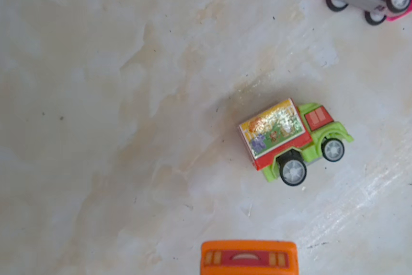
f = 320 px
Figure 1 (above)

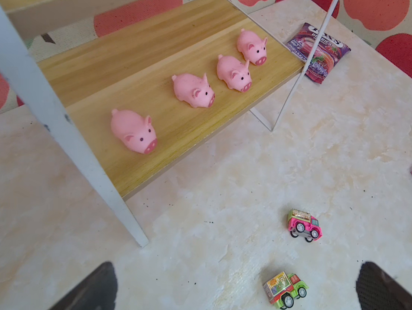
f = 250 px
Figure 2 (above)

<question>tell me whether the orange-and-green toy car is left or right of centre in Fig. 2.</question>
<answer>right</answer>
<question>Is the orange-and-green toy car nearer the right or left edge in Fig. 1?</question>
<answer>right</answer>
